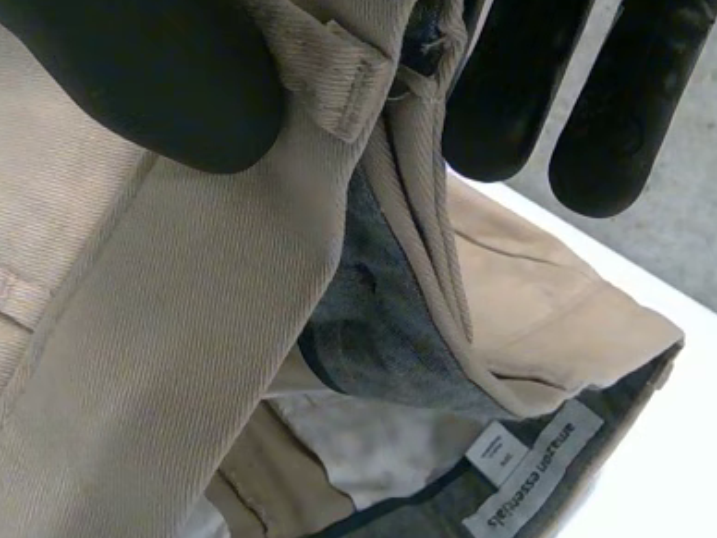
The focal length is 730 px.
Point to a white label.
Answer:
(529,481)

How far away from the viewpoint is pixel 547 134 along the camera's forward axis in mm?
676

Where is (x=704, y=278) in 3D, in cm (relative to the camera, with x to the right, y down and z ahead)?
(30.9, 0.8, 64.4)

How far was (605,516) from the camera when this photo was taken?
1.141 ft

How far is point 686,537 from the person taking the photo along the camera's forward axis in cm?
35.6

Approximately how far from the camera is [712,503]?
1.265 feet

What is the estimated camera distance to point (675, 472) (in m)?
0.396

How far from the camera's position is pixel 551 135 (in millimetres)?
677

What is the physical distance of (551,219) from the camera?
2.232 ft

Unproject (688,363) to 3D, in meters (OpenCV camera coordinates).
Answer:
(0.239, 0.068, 0.530)

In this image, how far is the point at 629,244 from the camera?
2.195 feet

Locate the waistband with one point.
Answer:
(346, 73)
